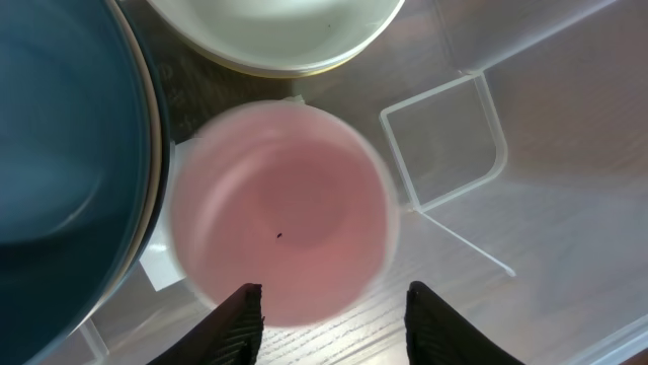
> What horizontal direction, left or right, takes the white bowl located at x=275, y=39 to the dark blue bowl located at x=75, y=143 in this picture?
left
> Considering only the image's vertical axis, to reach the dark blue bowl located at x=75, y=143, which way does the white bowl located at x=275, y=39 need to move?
down
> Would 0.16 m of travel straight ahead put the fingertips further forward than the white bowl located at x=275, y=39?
Yes
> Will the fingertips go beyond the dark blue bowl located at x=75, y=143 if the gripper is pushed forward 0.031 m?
No
